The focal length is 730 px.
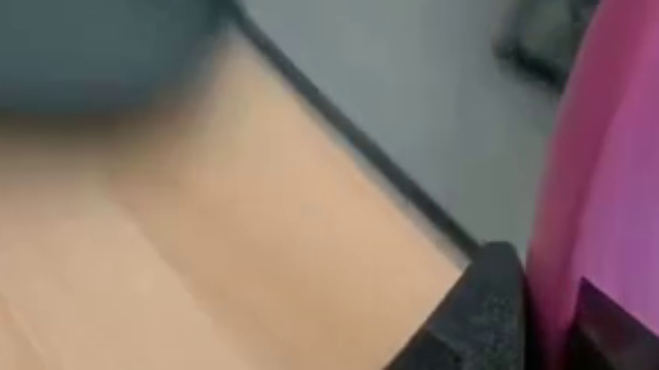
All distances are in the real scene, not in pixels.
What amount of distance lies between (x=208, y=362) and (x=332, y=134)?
0.432 ft

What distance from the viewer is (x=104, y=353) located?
22.9 centimetres

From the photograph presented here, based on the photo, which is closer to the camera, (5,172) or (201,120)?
(5,172)

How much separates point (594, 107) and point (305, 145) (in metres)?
0.247

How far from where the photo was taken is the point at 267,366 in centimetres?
24.3

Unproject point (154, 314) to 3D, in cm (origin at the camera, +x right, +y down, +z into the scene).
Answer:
(-5.3, 4.0, 24.4)

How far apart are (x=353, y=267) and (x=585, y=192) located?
0.206 m

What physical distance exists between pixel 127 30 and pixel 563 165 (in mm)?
286

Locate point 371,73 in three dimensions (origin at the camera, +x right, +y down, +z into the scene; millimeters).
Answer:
(124, -315, 2031)

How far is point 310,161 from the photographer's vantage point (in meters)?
0.318

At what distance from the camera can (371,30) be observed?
2177 mm

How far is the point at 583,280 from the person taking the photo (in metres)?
0.086

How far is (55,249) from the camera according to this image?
0.249 m

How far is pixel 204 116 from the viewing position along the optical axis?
1.039 feet

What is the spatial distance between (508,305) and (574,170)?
1.8cm

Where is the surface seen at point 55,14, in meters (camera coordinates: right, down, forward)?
(-0.114, -0.073, 0.327)

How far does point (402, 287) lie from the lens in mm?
285

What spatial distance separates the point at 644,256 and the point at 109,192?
204 mm

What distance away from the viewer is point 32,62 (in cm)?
30.2
